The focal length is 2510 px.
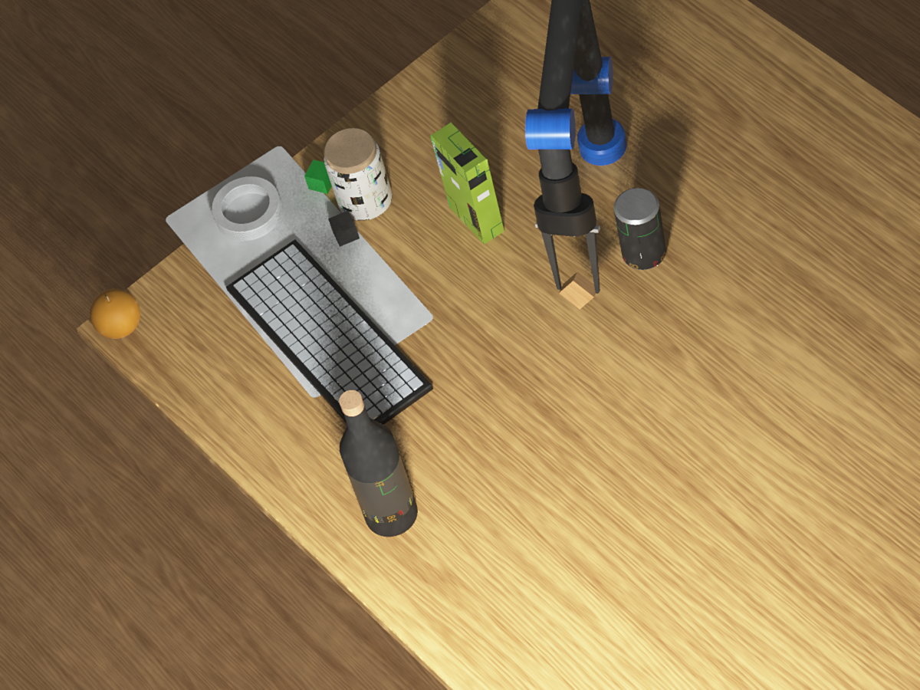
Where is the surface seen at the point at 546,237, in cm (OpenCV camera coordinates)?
(12.2, -15.2, 354.0)

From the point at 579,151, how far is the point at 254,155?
1.365 meters

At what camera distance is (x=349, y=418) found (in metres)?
3.306

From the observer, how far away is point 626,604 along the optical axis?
340.3 cm

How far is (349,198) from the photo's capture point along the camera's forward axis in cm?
378.6

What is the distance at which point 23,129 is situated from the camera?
5.205m

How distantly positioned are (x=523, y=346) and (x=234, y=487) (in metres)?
1.129

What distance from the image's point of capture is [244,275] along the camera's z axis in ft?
12.456

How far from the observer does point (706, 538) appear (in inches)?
135.43

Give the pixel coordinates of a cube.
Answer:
[343, 228]

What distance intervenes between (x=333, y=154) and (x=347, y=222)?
0.371ft

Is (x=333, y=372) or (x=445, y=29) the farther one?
(x=445, y=29)

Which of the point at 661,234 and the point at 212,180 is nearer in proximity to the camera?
the point at 661,234

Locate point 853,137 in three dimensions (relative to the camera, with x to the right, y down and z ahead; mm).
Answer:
(593, -312, 3779)

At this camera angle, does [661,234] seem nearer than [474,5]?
Yes

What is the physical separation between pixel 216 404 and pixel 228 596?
0.897 metres

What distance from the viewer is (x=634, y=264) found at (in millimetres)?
3693

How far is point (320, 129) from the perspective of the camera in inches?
199.98
